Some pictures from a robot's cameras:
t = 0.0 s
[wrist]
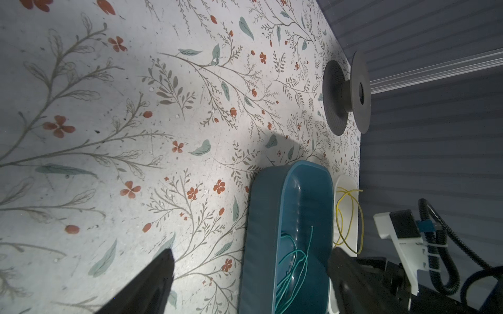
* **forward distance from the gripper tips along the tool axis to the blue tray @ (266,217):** 0.101 meters
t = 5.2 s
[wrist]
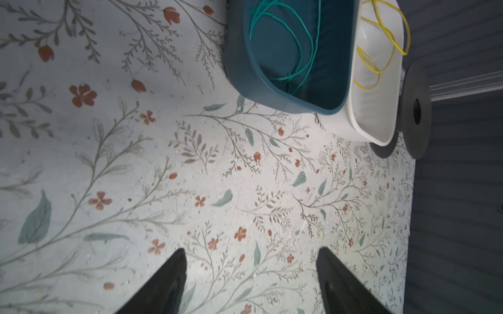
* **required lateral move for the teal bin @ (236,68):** Left
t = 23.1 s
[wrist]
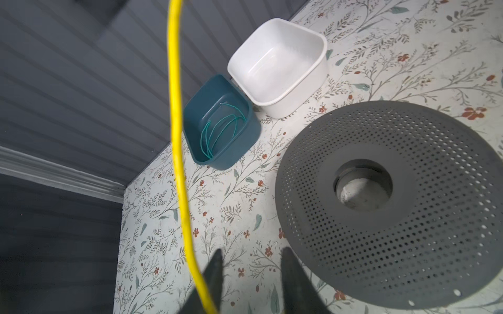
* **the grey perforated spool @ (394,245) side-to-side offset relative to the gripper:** Right 0.126 meters
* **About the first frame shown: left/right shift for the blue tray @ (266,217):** Right 0.020 meters
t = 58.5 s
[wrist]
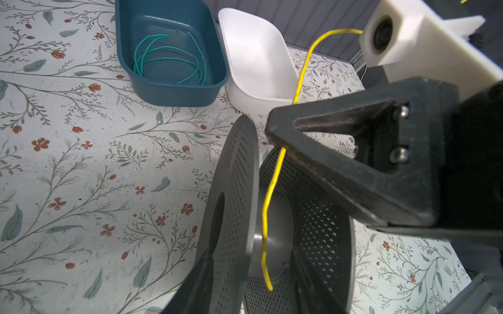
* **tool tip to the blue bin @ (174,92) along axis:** 0.228 meters
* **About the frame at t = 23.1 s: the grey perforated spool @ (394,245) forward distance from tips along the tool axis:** 0.043 meters
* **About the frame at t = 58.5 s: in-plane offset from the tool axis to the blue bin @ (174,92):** Left 0.116 meters; up 0.049 meters
